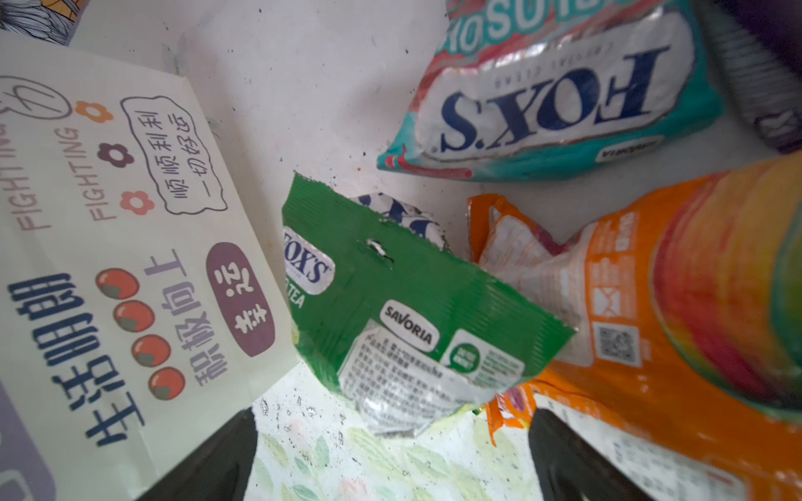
> If the wrist camera were rolled a full turn about its viewing axis before the shot, which side of the big orange packet at pixel (677, 295) would the teal packet at pixel (552, 99) appear on, right or left?
left
> Reading the picture as a north-up map, is the big orange packet at pixel (677, 295) further north than the teal packet at pixel (552, 99)?
no
> Would the left arm have the shorter reach to the big orange packet at pixel (677, 295), if arms stood at the photo's left and right edges?
no
> To centre the teal packet at pixel (552, 99) in the frame, would a right or left pan of the camera help?
right
> In top-left-origin pixel coordinates, would checking whether the y of the teal packet at pixel (552, 99) is below the y of the big orange packet at pixel (677, 295) numerically return true?
yes
